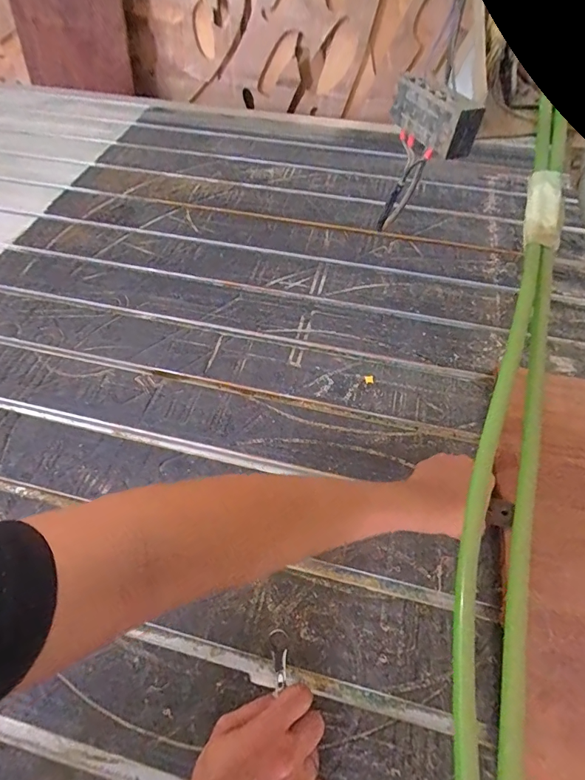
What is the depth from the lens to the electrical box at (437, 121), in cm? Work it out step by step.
Opposite edges: (392, 103), (477, 134)
Actual span across the line of sight ≈ 4.7 cm
Span in the image = √((477 - 392)² + (134 - 103)²) = 90 px
Focal length ≈ 410 px
Distance = focal length · actual span / span in the image = 410 · 4.7 / 90 = 21.4 cm
